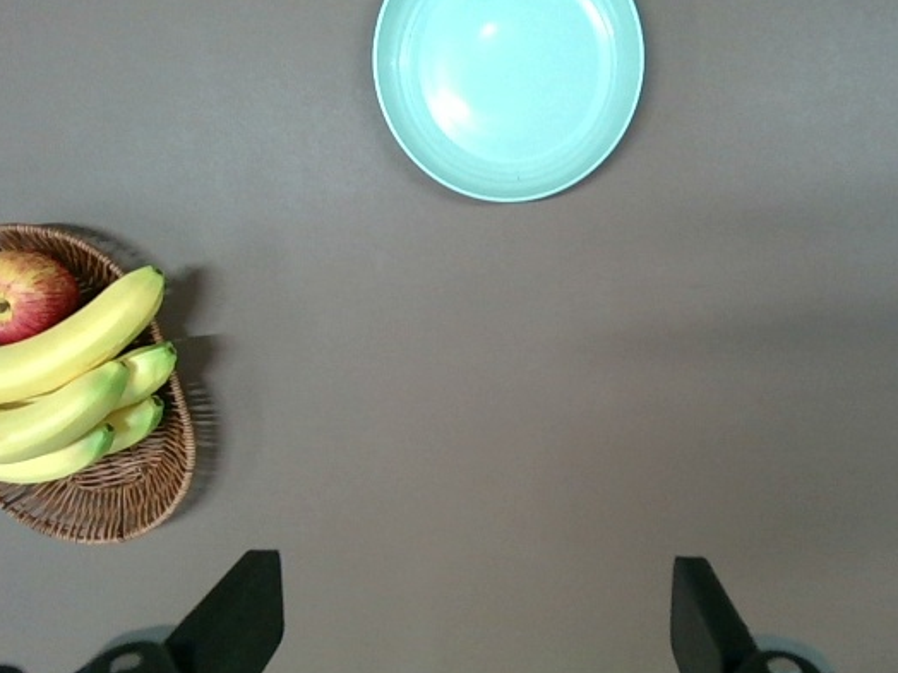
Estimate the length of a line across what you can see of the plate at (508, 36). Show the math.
True size ≈ 20.0 cm
Edge pixels: (372, 63), (643, 63)
Size in pixels = 643 − 372 = 271 px
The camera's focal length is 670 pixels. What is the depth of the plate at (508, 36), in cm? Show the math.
Depth = focal length × true size / size in pixels = 670 × 20.0 / 271 = 49.4 cm
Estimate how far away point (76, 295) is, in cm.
51.9
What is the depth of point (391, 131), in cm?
52.3
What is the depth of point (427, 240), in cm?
54.3
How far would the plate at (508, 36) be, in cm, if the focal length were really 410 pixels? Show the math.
Depth = focal length × true size / size in pixels = 410 × 20.0 / 271 = 30.3 cm
